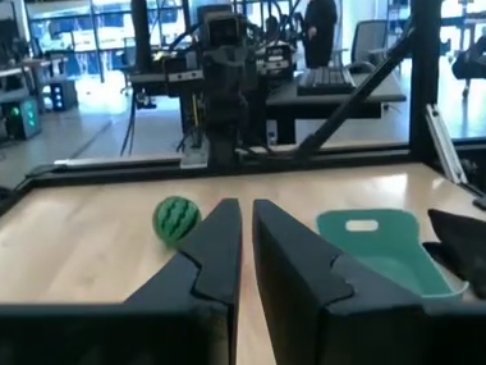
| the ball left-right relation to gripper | left |
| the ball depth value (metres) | 0.512 |
